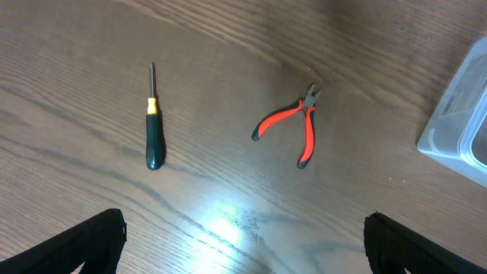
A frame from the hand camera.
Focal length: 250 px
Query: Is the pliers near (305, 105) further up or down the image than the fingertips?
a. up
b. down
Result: a. up
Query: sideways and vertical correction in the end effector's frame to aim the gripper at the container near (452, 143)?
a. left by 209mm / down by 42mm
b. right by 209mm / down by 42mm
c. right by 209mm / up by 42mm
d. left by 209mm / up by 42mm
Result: b. right by 209mm / down by 42mm
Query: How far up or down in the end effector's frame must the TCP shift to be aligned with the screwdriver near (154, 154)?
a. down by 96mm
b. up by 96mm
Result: a. down by 96mm
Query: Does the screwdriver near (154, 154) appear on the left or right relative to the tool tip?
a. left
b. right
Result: a. left
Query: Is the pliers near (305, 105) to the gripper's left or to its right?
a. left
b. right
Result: b. right
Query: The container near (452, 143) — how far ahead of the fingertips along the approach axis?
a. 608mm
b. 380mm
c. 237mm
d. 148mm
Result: d. 148mm
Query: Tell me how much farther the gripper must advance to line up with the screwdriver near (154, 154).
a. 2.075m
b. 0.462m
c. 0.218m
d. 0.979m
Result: c. 0.218m
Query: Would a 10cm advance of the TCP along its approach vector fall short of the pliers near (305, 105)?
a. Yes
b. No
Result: a. Yes
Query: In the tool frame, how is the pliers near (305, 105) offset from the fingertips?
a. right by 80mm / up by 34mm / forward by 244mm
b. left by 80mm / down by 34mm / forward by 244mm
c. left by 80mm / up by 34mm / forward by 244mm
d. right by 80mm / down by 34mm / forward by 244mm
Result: d. right by 80mm / down by 34mm / forward by 244mm
